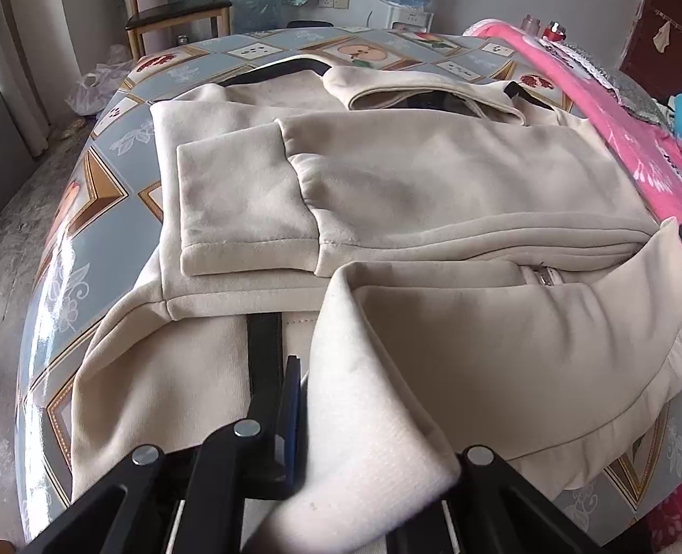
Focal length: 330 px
depth of point (41, 326):
13.4 cm
direct distance point (483, 291)–point (287, 238):
9.8 cm
point (287, 238) range from camera:
14.9 cm
farther one between point (477, 40) and point (269, 207):
point (477, 40)
